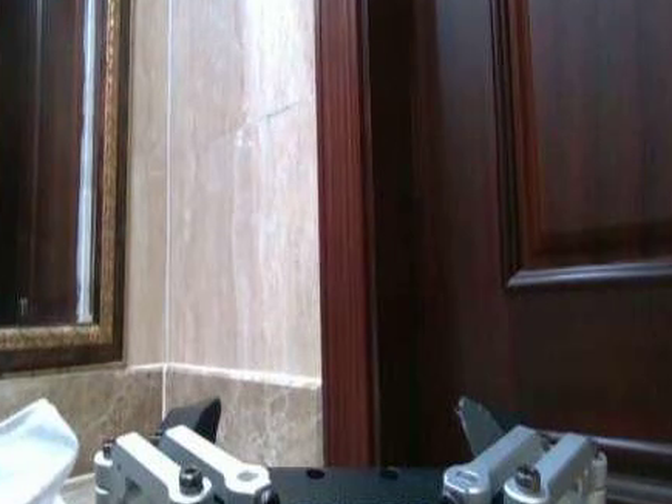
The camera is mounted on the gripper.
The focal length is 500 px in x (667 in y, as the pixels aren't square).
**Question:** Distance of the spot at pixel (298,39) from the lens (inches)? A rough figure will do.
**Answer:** about 27 in

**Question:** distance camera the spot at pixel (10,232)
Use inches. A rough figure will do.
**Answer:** about 60 in

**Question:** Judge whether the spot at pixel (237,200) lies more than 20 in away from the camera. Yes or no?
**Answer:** yes

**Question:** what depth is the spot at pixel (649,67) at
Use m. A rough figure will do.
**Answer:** about 0.50 m

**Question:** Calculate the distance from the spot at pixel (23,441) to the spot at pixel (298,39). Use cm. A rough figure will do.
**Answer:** about 49 cm

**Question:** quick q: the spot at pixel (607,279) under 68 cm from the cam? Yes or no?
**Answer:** yes

